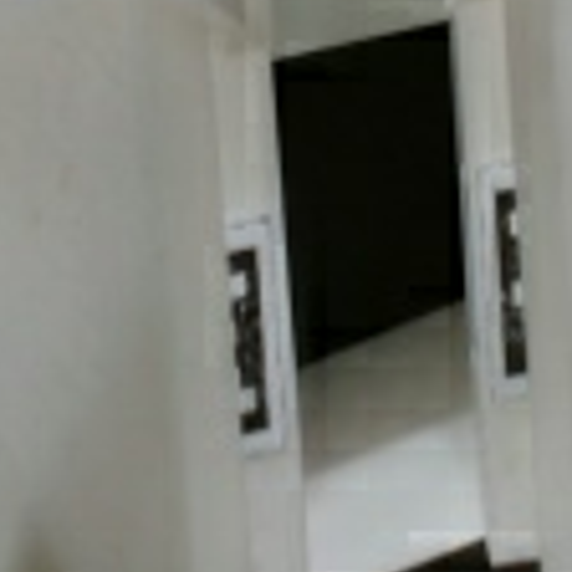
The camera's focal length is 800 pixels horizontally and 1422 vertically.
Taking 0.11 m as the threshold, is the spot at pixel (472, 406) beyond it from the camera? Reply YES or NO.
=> YES
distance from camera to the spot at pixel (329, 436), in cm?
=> 19.3 cm
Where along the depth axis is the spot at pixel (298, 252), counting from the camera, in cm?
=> 20.4 cm
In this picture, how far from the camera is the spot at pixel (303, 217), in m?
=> 0.202 m
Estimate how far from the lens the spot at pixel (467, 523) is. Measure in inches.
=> 7.4 in
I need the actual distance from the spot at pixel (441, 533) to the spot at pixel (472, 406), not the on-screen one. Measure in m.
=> 0.021 m
